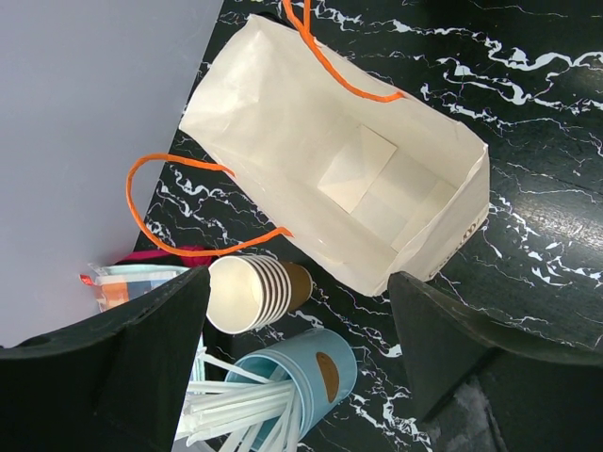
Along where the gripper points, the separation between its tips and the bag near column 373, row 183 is 29.6cm.
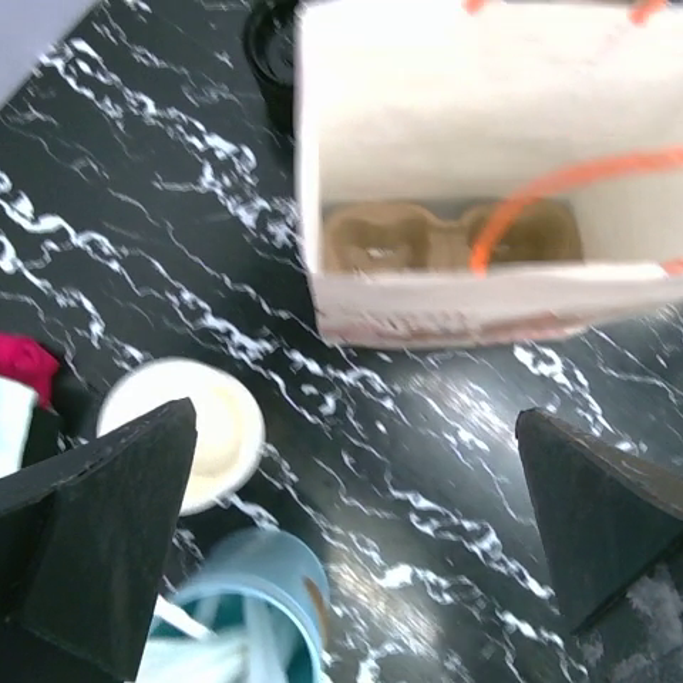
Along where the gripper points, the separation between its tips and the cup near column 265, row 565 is 3.9cm.
